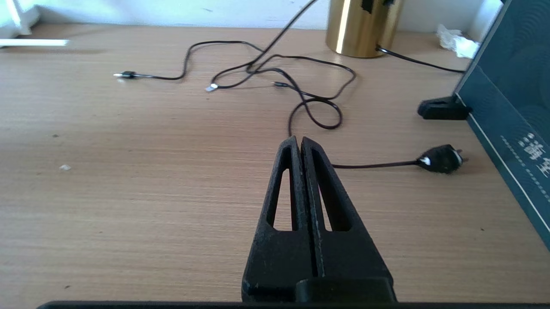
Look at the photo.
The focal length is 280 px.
Question: distance from camera to point <118, 276>? [mm] Number only.
Answer: 228

Question: Using depth, how far is point <26, 265> from point <154, 252>? [mm] Number only.
Answer: 107

Question: Check whether the distance from the camera to point <26, 265> is below 400 mm. True or false?
Answer: true

Question: Please tell me the depth of point <140, 248> as seen from the camera. [mm] Number only.
Answer: 245

Question: Camera-to-point <154, 252> range? [mm] Number only.
Answer: 242

